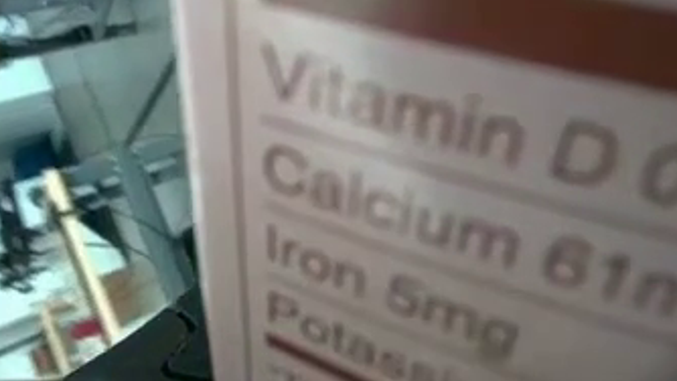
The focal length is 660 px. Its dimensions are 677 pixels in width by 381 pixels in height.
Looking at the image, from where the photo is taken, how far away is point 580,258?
35 mm

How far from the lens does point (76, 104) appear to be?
4006 mm

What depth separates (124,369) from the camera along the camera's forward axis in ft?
0.20

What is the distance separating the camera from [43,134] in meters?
3.94

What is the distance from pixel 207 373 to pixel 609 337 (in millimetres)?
37

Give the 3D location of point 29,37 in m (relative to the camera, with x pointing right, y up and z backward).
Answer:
(-1.701, 0.844, -3.562)

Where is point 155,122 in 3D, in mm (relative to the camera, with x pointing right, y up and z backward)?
(-977, 366, -3492)

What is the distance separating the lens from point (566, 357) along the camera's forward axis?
0.124 feet

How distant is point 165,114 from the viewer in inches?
133.87

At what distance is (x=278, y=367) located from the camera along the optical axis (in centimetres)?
4.7

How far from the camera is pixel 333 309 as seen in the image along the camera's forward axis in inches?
1.71

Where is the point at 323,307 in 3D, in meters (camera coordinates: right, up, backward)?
(-0.001, -0.008, -0.044)

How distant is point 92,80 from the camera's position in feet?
12.65
